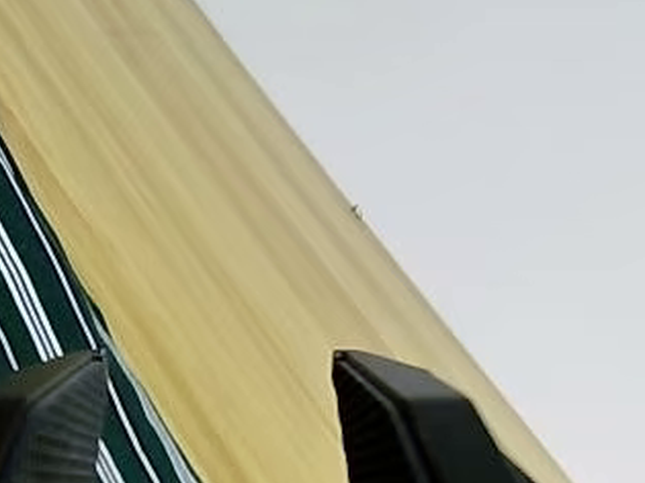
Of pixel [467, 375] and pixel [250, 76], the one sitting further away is pixel [250, 76].
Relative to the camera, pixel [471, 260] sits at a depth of 70.1 cm.
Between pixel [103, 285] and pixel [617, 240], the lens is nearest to pixel [103, 285].
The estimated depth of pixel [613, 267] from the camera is 64.3 cm.
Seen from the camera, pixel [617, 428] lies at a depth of 63.5 cm.
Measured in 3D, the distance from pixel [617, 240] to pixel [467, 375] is 18.5 cm.
